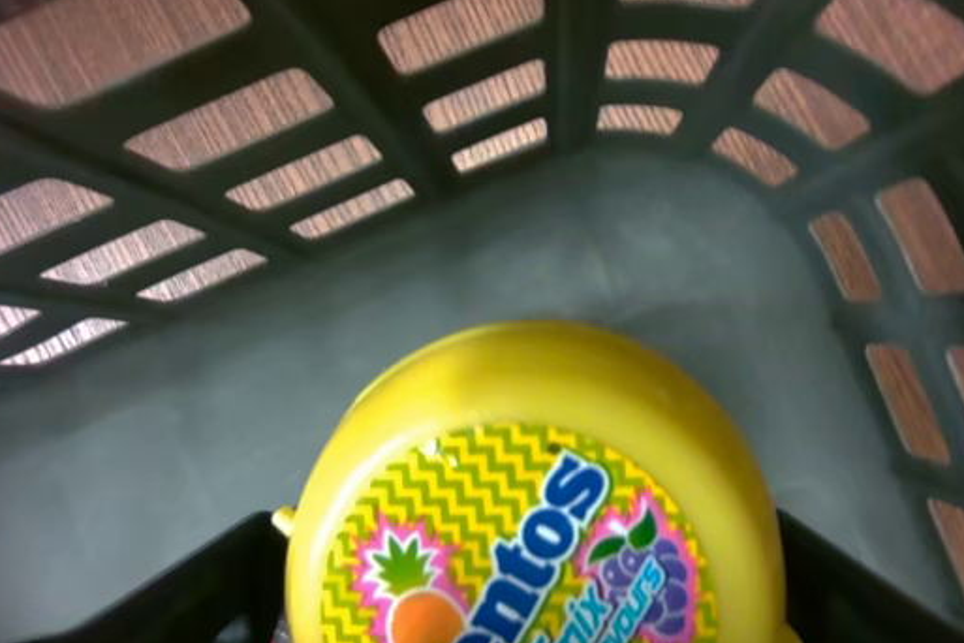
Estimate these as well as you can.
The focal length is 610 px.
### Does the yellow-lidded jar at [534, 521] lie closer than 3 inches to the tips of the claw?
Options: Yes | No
Yes

